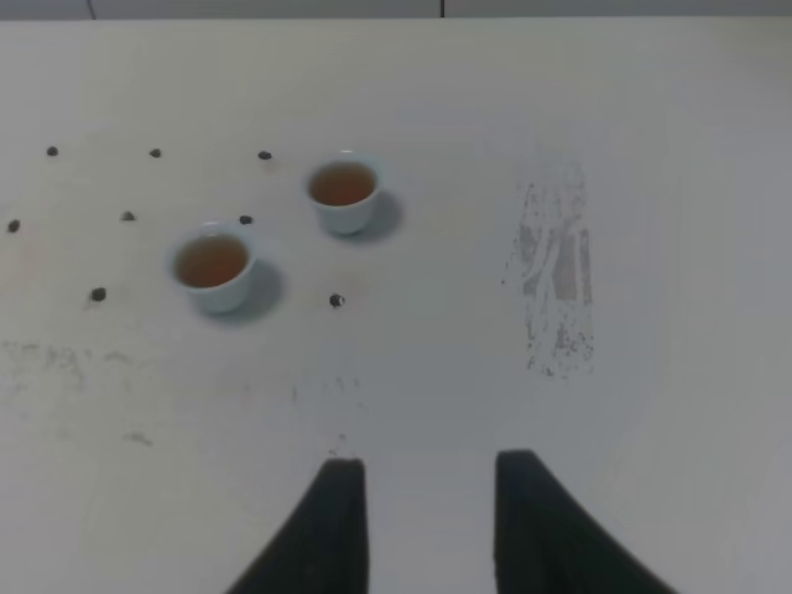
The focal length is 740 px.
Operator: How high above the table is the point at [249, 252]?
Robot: Around 36 millimetres.
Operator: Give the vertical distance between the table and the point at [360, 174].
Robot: Around 37 millimetres.
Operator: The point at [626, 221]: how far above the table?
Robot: Around 0 millimetres.
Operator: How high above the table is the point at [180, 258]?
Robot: Around 37 millimetres.
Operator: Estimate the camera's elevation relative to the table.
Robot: Around 364 millimetres.
